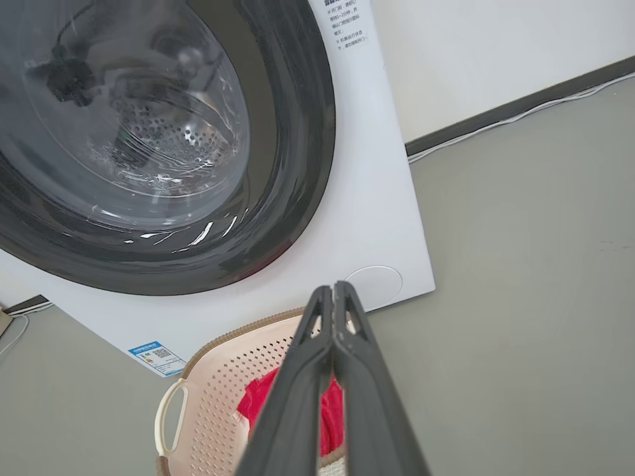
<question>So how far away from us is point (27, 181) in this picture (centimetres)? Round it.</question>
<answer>41</answer>
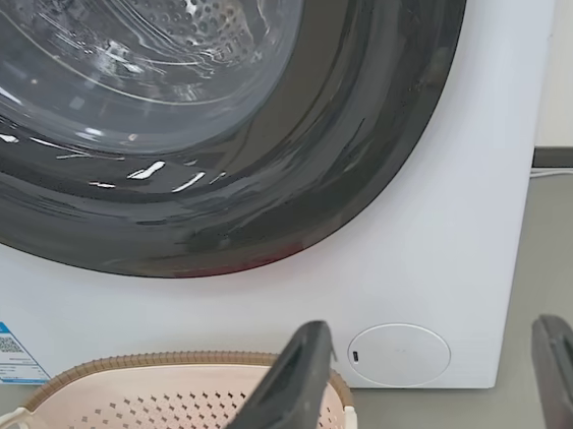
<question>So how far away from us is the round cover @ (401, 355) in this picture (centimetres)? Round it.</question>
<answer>48</answer>
